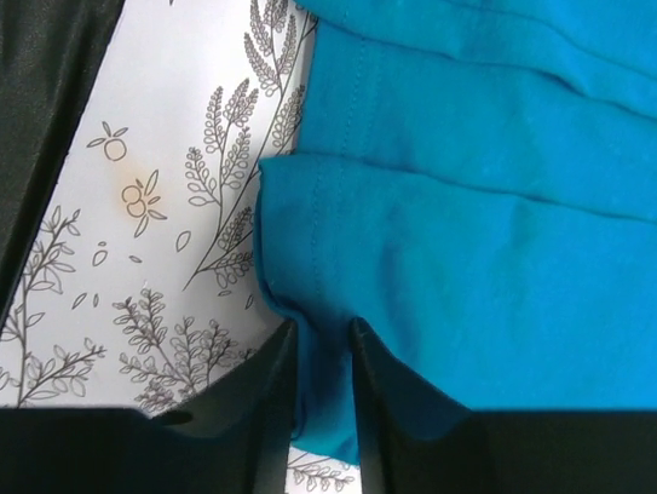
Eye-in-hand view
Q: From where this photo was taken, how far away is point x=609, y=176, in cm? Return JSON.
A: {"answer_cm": 16.6}
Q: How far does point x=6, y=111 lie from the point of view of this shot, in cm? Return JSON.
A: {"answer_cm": 12.3}
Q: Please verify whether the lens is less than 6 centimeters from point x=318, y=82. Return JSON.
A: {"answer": false}
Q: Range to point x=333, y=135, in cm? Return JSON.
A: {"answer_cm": 14.1}
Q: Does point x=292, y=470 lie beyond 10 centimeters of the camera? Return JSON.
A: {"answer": true}
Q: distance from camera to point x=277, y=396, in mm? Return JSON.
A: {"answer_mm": 94}
